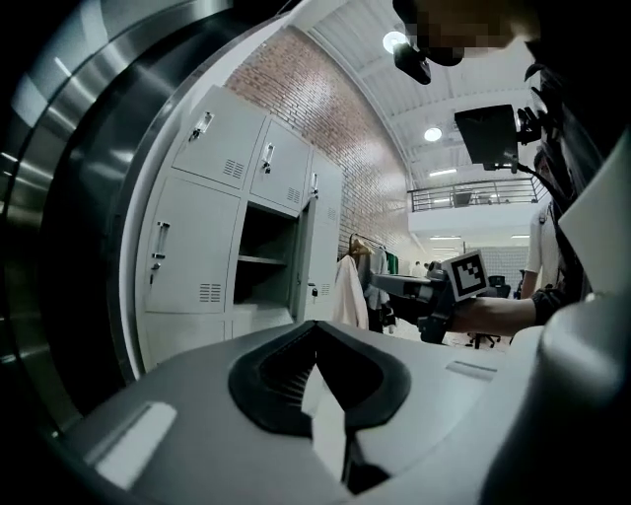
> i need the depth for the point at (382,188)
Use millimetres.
Somewhere near 2762 mm.
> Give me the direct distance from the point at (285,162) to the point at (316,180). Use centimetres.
About 21.6 cm, straight-line.
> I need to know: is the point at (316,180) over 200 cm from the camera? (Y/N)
N
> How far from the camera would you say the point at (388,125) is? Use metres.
Estimated at 3.632 m.
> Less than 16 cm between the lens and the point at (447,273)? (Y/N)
N
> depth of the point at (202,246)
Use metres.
About 0.412 m from the camera.
